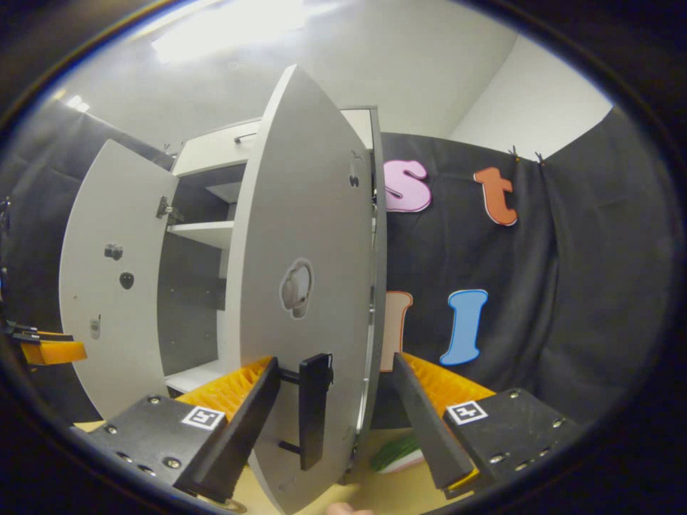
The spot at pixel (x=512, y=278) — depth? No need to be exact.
67 cm

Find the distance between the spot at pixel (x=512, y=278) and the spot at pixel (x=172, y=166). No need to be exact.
118 cm

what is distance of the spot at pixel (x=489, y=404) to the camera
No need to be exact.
6 cm

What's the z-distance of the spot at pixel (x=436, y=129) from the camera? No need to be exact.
196 cm

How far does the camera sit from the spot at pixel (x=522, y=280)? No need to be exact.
66 cm

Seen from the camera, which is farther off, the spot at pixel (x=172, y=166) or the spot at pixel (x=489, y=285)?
the spot at pixel (x=489, y=285)

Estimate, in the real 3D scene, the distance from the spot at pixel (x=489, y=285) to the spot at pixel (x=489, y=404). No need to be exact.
77 cm

